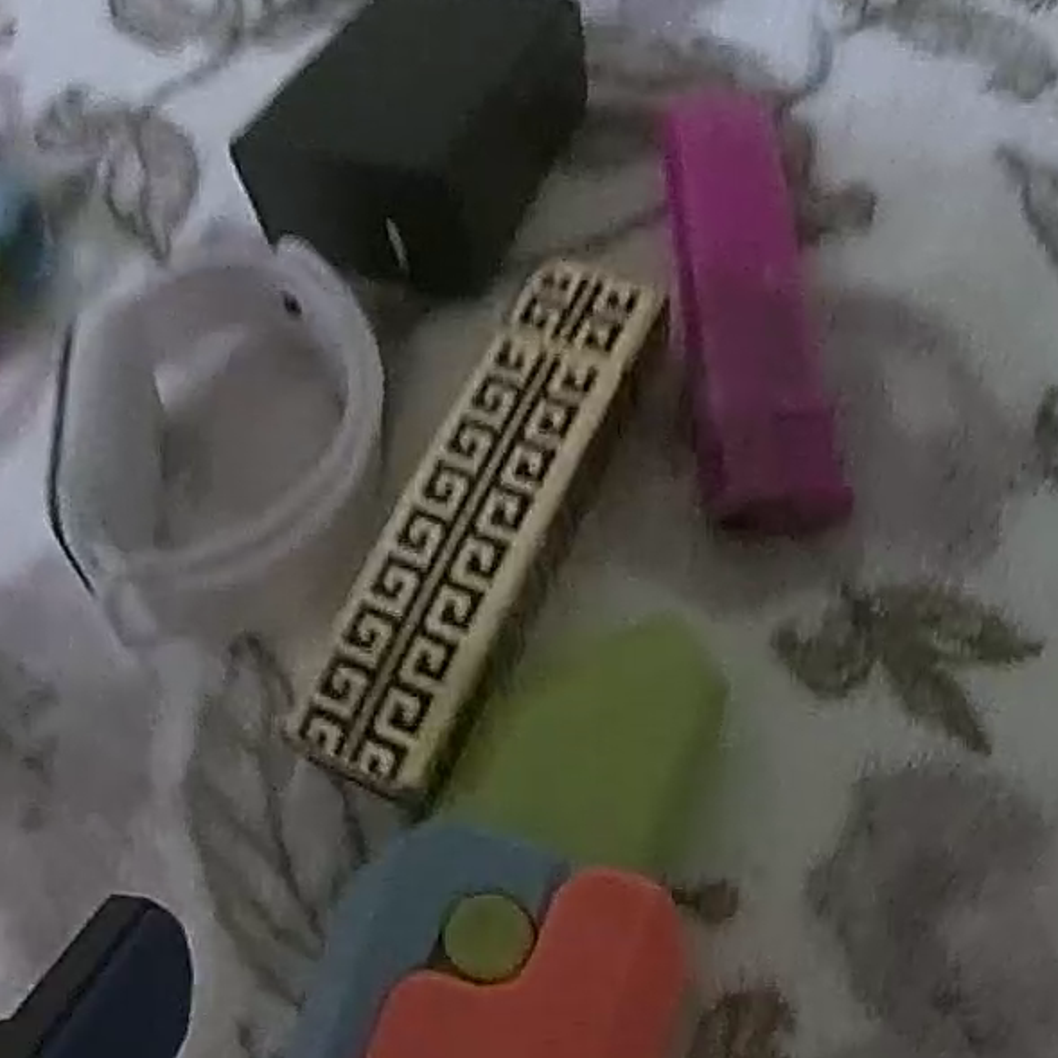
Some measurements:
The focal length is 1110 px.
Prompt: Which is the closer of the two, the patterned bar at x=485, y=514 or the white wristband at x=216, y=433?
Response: the patterned bar

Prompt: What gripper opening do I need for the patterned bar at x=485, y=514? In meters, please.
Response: approximately 0.022 m

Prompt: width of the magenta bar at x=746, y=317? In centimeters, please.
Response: approximately 2.0 cm

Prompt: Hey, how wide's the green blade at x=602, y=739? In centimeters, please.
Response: approximately 2.8 cm

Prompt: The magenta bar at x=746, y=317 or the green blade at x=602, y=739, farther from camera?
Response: the magenta bar

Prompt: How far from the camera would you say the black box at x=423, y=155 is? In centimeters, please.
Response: approximately 14.7 cm

